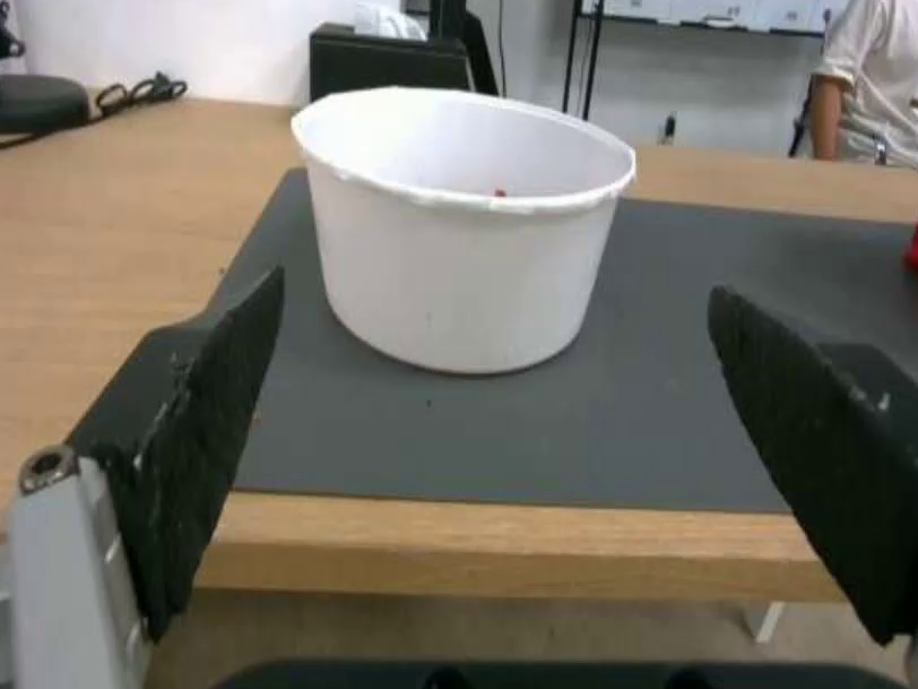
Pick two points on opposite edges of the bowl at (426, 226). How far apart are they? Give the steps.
Real size ~ 18.2 cm
Edges: (312, 205), (601, 258)
Size in pixels = sqrt((601 - 312)**2 + (258 - 205)**2) = 294 px
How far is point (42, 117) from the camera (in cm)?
61.5
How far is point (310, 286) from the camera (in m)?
0.417
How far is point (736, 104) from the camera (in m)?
3.066
